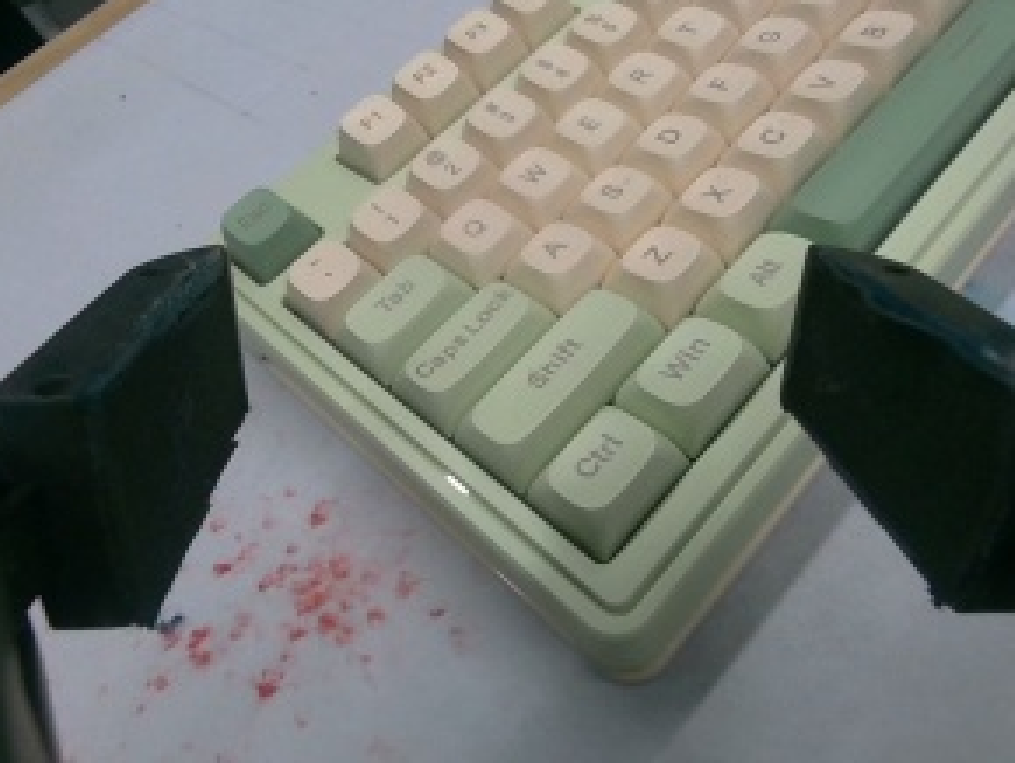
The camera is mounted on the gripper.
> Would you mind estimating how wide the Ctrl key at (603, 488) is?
0.022 meters.
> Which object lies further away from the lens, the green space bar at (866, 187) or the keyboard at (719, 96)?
The keyboard.
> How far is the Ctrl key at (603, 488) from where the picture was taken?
0.122 meters.
